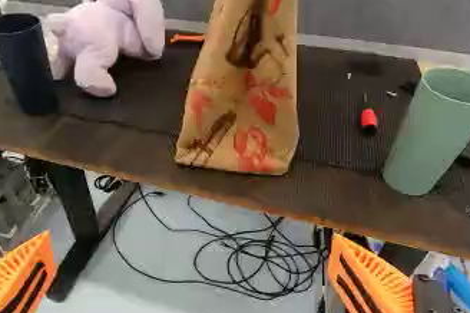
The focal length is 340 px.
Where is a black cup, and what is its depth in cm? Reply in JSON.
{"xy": [27, 45], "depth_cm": 56.3}
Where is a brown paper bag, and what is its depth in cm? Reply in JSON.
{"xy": [241, 101], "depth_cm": 50.1}
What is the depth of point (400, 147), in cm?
47.7
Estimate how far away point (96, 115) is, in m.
0.651
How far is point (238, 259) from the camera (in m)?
1.137
